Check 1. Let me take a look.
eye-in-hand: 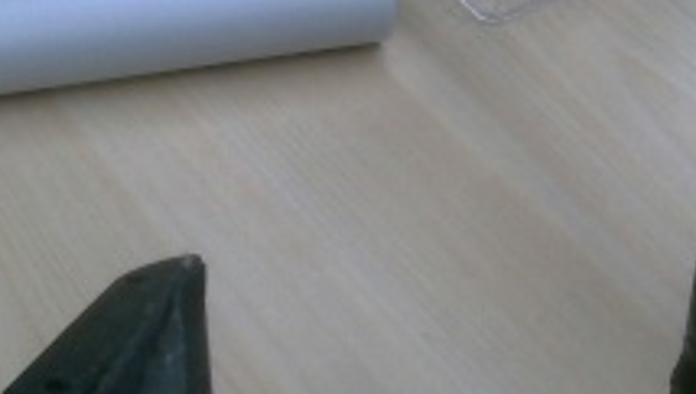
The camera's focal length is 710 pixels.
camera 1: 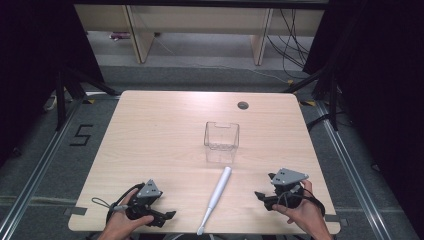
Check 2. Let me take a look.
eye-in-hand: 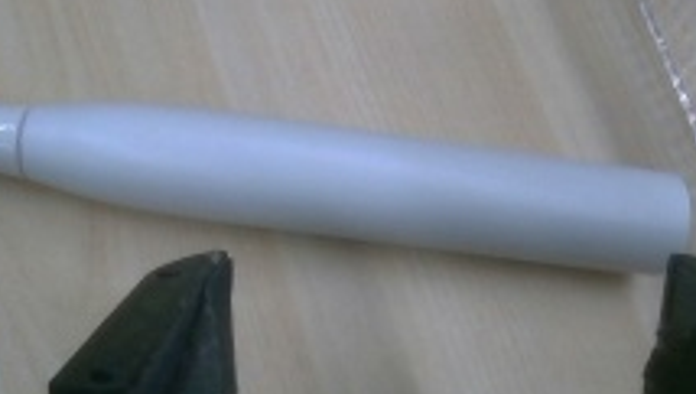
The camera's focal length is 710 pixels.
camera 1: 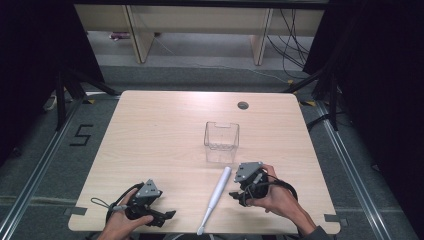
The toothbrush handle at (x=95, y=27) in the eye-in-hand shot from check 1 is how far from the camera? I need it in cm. about 18.5 cm
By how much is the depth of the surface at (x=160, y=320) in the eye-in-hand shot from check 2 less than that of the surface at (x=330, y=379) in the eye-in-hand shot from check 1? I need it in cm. 8.1 cm
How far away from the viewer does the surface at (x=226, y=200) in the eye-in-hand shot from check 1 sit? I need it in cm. about 18.4 cm
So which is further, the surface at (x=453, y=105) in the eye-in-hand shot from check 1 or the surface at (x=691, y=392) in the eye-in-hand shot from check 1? the surface at (x=453, y=105) in the eye-in-hand shot from check 1
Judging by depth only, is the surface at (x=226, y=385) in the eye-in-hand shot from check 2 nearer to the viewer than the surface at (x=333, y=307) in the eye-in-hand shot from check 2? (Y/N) Y
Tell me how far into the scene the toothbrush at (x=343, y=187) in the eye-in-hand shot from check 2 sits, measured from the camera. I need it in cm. about 15.4 cm
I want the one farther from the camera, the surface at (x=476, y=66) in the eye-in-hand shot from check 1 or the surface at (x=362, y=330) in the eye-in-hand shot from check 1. the surface at (x=476, y=66) in the eye-in-hand shot from check 1
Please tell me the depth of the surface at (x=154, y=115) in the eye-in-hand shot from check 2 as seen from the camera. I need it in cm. about 15.5 cm
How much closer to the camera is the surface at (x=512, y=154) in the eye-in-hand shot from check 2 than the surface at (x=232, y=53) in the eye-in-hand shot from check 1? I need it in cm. 3.5 cm
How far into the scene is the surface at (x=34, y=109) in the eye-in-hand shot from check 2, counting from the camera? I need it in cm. about 15.4 cm
